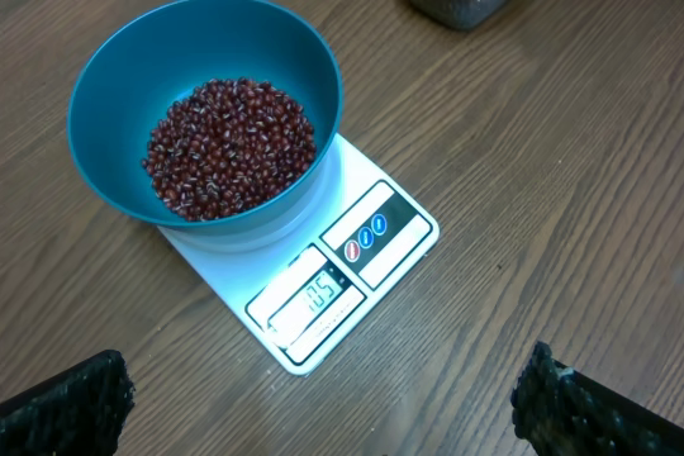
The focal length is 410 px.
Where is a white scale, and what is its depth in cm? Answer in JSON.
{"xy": [299, 274], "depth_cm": 29.2}
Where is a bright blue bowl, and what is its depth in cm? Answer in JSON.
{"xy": [200, 39], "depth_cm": 29.7}
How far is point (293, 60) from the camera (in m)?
0.294
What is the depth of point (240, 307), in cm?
28.5
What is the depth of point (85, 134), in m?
0.251
